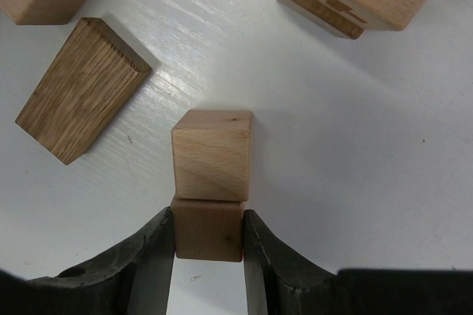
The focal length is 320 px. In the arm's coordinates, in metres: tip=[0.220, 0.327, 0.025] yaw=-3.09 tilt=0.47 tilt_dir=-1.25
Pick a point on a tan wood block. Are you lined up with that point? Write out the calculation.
Tan wood block: at (207, 231)
Going straight down, the gripper lands at: (209, 216)
Offset right in the picture ≈ 0.002 m
Offset up in the picture ≈ 0.004 m
Picture right, in the arm's axes = (cos(yaw), sin(yaw)) = (cos(-3.09), sin(-3.09)) = (-0.999, -0.052)
Picture up, in the arm's axes = (-sin(yaw), cos(yaw)) = (0.052, -0.999)
Move = offset right · picture right + offset up · picture up = 0.002 · (-0.999, -0.052) + 0.004 · (0.052, -0.999) = (-0.002, -0.004) m
New position = tip + move = (0.220, 0.327) + (-0.002, -0.004) = (0.218, 0.323) m
Distance to move = √((-0.002)² + (-0.004)²) = 0.004 m
Lined up (within 0.02 m)? 0.004 < 0.02, so yes
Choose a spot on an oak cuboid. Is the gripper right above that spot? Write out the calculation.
Oak cuboid: at (81, 90)
Going straight down, the gripper lands at: (209, 216)
Offset right in the picture ≈ -0.053 m
Offset up in the picture ≈ 0.057 m
Picture right, in the arm's axes = (cos(yaw), sin(yaw)) = (cos(-3.09), sin(-3.09)) = (-0.999, -0.052)
Picture up, in the arm's axes = (-sin(yaw), cos(yaw)) = (0.052, -0.999)
Move = offset right · picture right + offset up · picture up = -0.053 · (-0.999, -0.052) + 0.057 · (0.052, -0.999) = (0.056, -0.054) m
New position = tip + move = (0.220, 0.327) + (0.056, -0.054) = (0.276, 0.273) m
Distance to move = √(0.056² + (-0.054)²) = 0.078 m
Lined up (within 0.02 m)? 0.078 ≥ 0.02, so no
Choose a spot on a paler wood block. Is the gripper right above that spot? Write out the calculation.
Paler wood block: at (212, 153)
Going straight down, the gripper lands at: (209, 216)
Offset right in the picture ≈ 0.005 m
Offset up in the picture ≈ 0.038 m
Picture right, in the arm's axes = (cos(yaw), sin(yaw)) = (cos(-3.09), sin(-3.09)) = (-0.999, -0.052)
Picture up, in the arm's axes = (-sin(yaw), cos(yaw)) = (0.052, -0.999)
Move = offset right · picture right + offset up · picture up = 0.005 · (-0.999, -0.052) + 0.038 · (0.052, -0.999) = (-0.003, -0.038) m
New position = tip + move = (0.220, 0.327) + (-0.003, -0.038) = (0.217, 0.289) m
Distance to move = √((-0.003)² + (-0.038)²) = 0.038 m
Lined up (within 0.02 m)? 0.038 ≥ 0.02, so no
